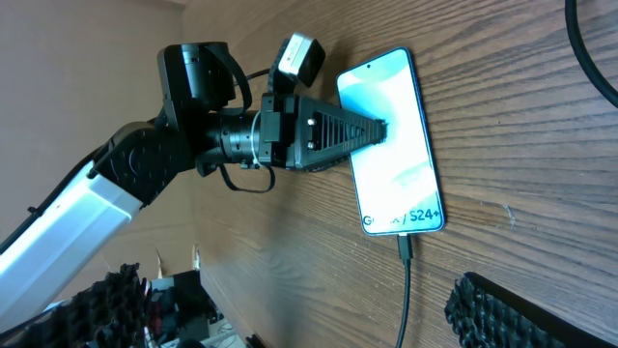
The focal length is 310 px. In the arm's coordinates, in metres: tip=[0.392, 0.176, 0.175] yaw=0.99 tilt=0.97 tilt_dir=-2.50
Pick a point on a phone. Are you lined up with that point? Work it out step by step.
Phone: at (393, 168)
Spot straight below the gripper: (538, 204)
Error right in the image: about -0.114 m
Error up in the image: about 0.013 m
Image right, in the arm's axes = (cos(yaw), sin(yaw)) = (cos(0.99), sin(0.99)) = (0.549, 0.836)
Image up, in the arm's axes = (-sin(yaw), cos(yaw)) = (-0.836, 0.549)
Move = error right * image right + error up * image up = -0.114 * (0.549, 0.836) + 0.013 * (-0.836, 0.549) = (-0.073, -0.088) m
New position = tip + move = (0.392, 0.176) + (-0.073, -0.088) = (0.319, 0.088) m
Distance to move = sqrt((-0.073)^2 + (-0.088)^2) = 0.114 m
Lined up (within 0.02 m)? 0.114 >= 0.02, so no
